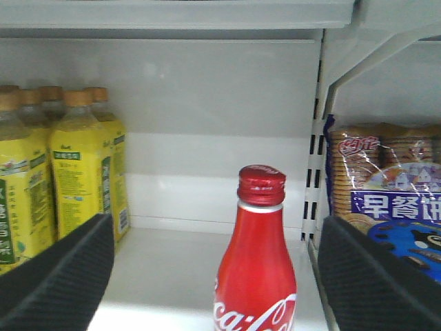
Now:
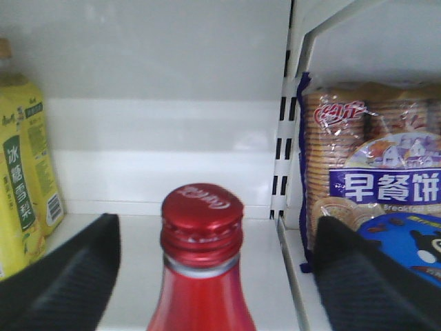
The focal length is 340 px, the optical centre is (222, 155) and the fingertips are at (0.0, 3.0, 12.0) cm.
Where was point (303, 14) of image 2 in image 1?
[328, 71]
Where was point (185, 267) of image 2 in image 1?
[251, 205]
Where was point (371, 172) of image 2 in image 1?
[386, 194]
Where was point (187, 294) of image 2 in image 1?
[251, 222]
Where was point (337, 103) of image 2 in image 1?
[356, 138]
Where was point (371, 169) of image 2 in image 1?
[386, 192]
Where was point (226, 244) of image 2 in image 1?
[275, 193]
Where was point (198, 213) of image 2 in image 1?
[261, 174]
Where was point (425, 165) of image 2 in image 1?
[432, 189]
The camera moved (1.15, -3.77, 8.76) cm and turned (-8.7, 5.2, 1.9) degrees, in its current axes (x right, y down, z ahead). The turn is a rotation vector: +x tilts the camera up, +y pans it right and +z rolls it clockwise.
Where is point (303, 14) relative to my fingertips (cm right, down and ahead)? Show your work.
Same point in image 1: (328, 71)
Lens distortion: small
With the camera's turn undone = (328, 71) rotated by (8.7, -5.2, -1.9) degrees = (296, 13)
Disparity in x = 296 - 303 = -7 px, too small to triangulate
Depth by eye ≈ 32.0 cm
Right of the camera ≈ 7.6 cm
Down from the camera ≈ -13.1 cm
Offset = (right, down, depth) - fingertips = (7.6, -13.1, 32.0) - (0.0, 3.0, 12.0) = (7.6, -16.1, 20.0) cm
Between the fingers? no
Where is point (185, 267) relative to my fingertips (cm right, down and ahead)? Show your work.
Same point in image 1: (251, 205)
Lens distortion: small
With the camera's turn undone = (251, 205) rotated by (8.7, -5.2, -1.9) degrees = (221, 152)
Disparity in y = 152 - 267 = -115 px
Pixels from centre = 152 - 155 = -3 px
Depth = (focal length · move down - pixels from centre · move ahead) / disparity = (340 · (-3.77) - (-3) · 8.76) / (-115) = (-1281.8 - (-26.28)) / (-115) = -1255.52 / (-115) = 10.9 cm
Right of the camera = (x - centre x) · depth / focal length = (185 - 222) · 10.9 / 340 = -1.2 cm
Down from the camera = (y - centre y) · depth / focal length = (267 - 155) · 10.9 / 340 = 3.6 cm
Offset = (right, down, depth) - fingertips = (-1.2, 3.6, 10.9) - (0.0, 3.0, 12.0) = (-1.2, 0.6, -1.1) cm
Between the fingers? yes
